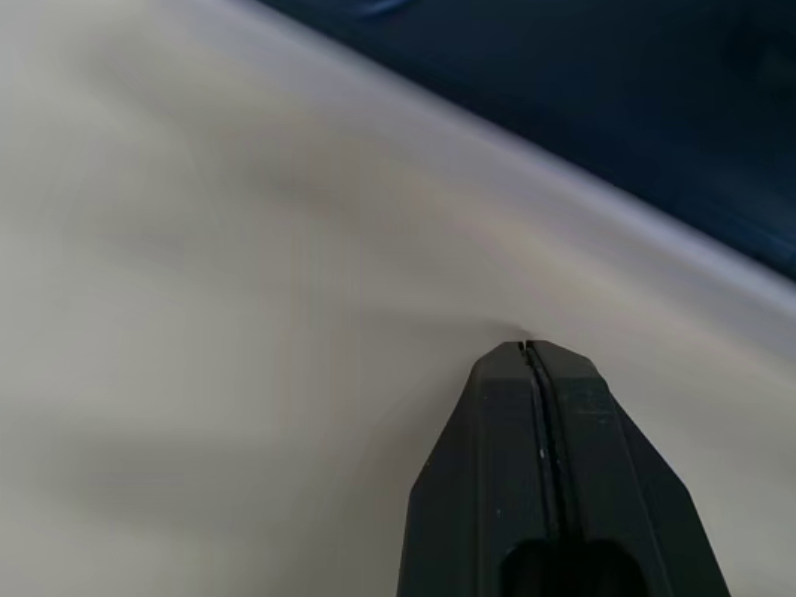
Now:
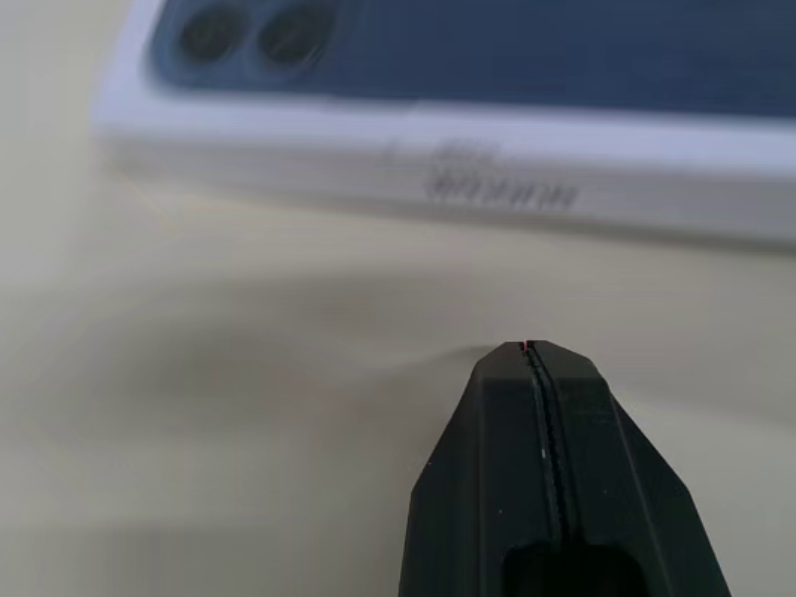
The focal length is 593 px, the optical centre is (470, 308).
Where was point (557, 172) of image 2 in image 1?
moved
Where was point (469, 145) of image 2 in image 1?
moved
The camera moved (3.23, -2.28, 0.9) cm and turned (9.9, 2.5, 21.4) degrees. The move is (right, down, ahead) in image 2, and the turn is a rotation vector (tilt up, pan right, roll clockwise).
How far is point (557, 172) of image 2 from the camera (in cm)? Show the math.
In image 1: it moved, so can't triangulate
Depth by eye ≈ 8.6 cm
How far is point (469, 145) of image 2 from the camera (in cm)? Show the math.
In image 1: it moved, so can't triangulate
Depth by eye ≈ 8.8 cm
